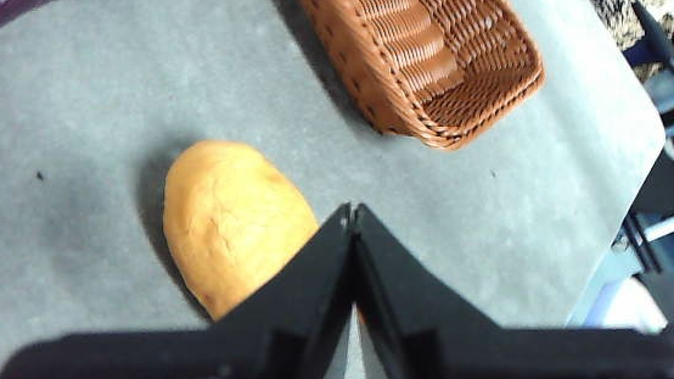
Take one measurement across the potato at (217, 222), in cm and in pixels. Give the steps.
True span ≈ 5.9 cm
Opposite edges: (172, 260), (279, 171)
Apparent span = √((279 - 172)² + (260 - 171)²) = 139 px
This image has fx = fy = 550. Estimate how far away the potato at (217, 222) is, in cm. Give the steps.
Distance = focal length × true span / apparent span = 550 × 5.9 / 139 = 23.3 cm
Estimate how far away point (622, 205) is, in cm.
60.4
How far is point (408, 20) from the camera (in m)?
0.457
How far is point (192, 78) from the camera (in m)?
0.313
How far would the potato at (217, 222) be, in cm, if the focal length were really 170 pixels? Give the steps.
Distance = focal length × true span / apparent span = 170 × 5.9 / 139 = 7.2 cm
